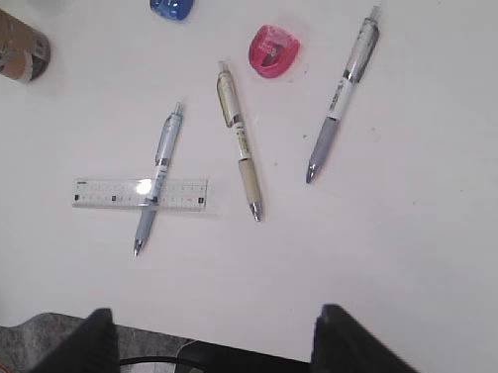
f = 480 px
The straight-line distance between the gripper tips and the grey pen near column 173, row 123 is 14.0in.
The fingertips would come level with the ruler after a forward move of 12.2in.
